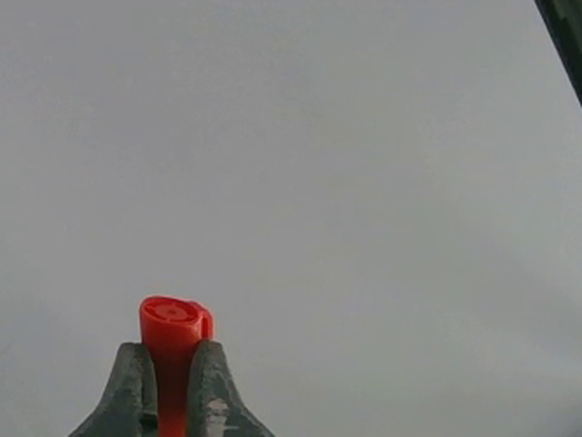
the point at (490, 104) camera range: 0.873 meters.
real distance the point at (490, 104) to the point at (159, 235): 0.389 meters.
distance camera to the point at (327, 9): 0.833 meters.
depth to the point at (201, 378): 0.117 meters.
the point at (133, 193) z distance from camera: 0.794 meters.
